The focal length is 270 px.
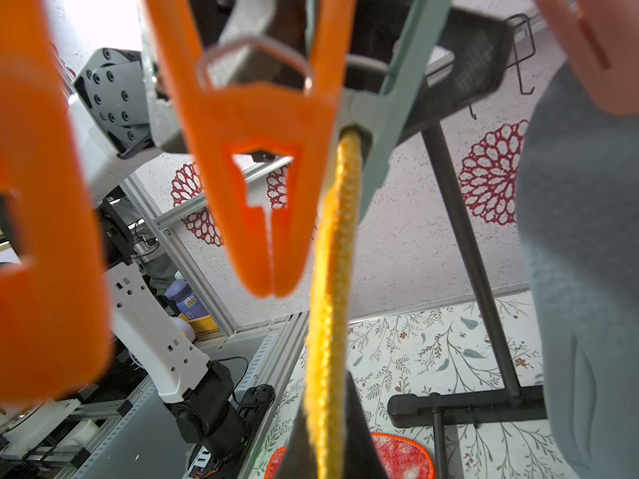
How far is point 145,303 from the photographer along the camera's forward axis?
0.395 m

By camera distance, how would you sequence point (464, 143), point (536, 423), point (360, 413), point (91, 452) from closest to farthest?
point (360, 413) → point (536, 423) → point (464, 143) → point (91, 452)

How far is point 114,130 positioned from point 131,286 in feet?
0.837

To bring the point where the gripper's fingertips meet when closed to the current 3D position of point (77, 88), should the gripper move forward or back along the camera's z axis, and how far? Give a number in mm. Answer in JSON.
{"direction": "forward", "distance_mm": 106}

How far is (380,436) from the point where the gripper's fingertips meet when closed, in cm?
33.8

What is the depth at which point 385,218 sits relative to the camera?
0.554 metres

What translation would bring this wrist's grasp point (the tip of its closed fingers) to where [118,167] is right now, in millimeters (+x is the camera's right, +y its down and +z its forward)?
(-172, -105, 135)

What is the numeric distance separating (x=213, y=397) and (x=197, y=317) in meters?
0.541

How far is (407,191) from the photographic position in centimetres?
51.7

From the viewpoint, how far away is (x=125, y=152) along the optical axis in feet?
0.681

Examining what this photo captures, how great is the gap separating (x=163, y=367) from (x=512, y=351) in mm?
495

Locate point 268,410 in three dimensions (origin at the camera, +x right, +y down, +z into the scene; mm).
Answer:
(-93, 296, 507)

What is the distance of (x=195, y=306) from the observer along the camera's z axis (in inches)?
35.77

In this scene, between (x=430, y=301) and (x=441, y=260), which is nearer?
(x=441, y=260)

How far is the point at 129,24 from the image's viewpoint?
0.548 meters

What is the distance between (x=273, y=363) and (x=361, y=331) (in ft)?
0.703

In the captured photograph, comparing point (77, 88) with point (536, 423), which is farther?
point (536, 423)

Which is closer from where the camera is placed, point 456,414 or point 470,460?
point 470,460

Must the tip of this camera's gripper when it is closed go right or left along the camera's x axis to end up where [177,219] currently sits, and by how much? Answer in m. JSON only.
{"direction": "left", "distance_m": 0.367}

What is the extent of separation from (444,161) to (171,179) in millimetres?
663

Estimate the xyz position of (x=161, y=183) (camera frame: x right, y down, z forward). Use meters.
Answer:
(-0.398, -0.133, 0.693)

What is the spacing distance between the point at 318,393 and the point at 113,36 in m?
0.791

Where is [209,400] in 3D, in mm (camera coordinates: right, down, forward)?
(-168, 230, 422)

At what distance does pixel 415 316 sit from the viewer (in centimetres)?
52.1

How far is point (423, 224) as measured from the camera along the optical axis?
53.6 centimetres

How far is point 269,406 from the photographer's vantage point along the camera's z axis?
0.515 meters

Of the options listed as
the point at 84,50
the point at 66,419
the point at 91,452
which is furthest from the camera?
the point at 66,419
